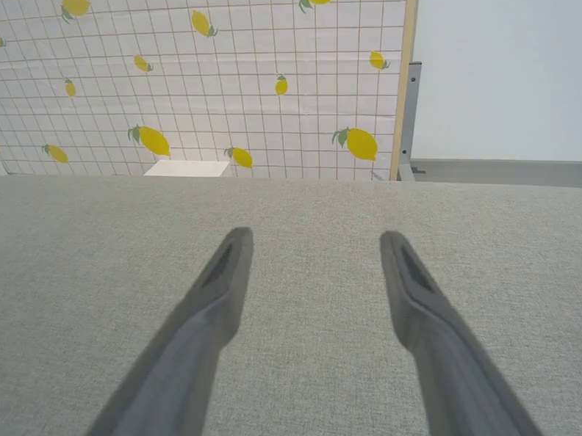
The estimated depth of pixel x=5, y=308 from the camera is 30.8 cm.
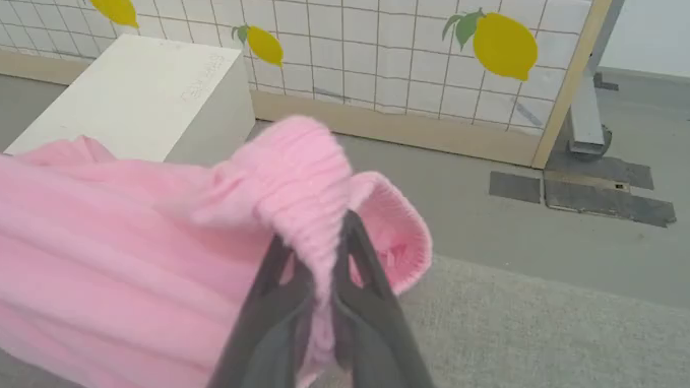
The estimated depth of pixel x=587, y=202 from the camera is 66.7 cm.
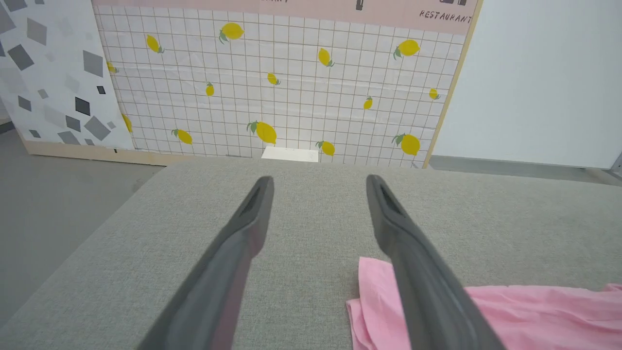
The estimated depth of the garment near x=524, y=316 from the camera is 21.4 cm.
